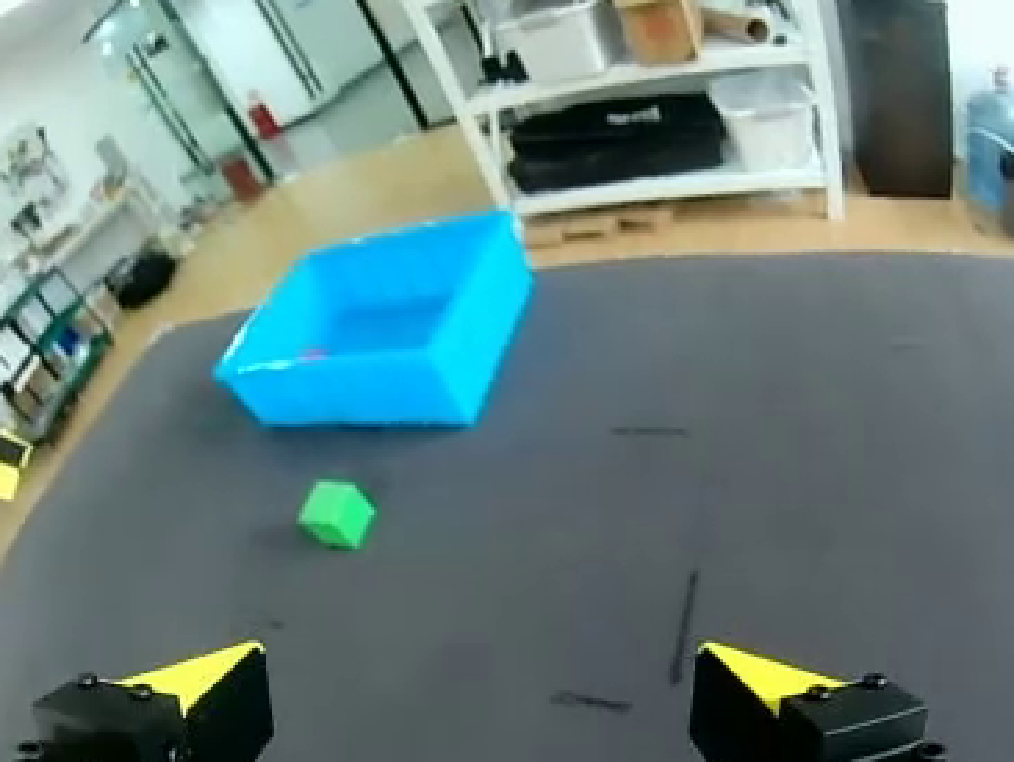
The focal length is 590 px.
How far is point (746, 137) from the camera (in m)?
1.42
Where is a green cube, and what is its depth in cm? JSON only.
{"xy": [333, 516], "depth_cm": 35.2}
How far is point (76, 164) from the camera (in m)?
3.35
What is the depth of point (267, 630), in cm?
34.8
